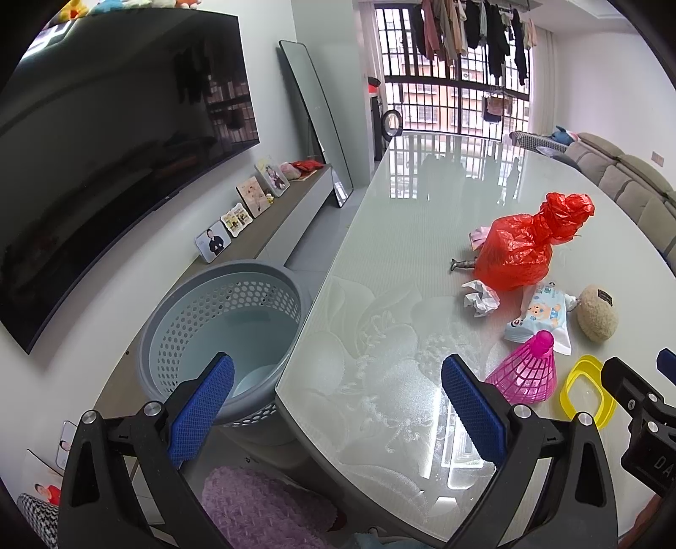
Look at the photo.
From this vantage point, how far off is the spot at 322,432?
7.0in.

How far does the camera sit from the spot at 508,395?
6.3in.

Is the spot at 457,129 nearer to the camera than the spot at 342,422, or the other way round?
The spot at 342,422.

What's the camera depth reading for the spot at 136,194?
24.7in.

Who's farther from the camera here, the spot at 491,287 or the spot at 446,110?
The spot at 446,110.

